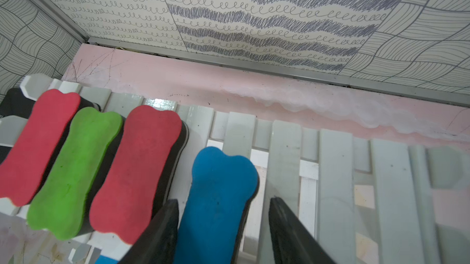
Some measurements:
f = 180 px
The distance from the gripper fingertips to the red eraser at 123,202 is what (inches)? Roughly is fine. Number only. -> 2
